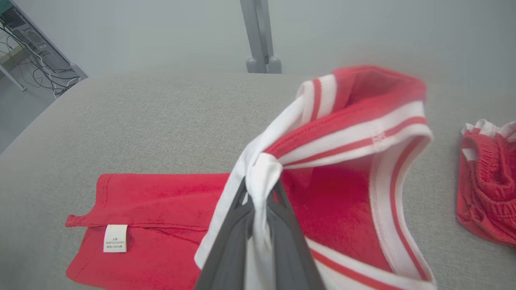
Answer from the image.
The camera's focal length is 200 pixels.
In reality, the care label at (115, 238) is 2.7 centimeters wide.
Seen from the camera, the care label at (115, 238) lies at a depth of 22.6 centimeters.
